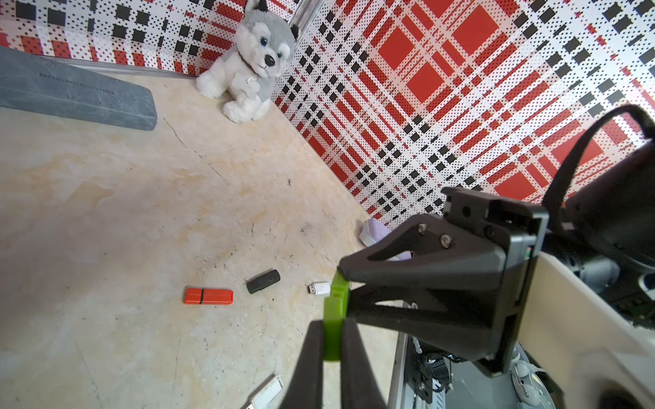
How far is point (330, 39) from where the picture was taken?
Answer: 671 millimeters
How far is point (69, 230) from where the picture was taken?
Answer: 247 millimeters
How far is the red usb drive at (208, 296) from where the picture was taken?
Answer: 293 millimeters
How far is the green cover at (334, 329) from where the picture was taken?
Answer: 94 millimeters
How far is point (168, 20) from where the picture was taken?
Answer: 450 millimeters
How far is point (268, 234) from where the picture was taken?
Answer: 419 millimeters
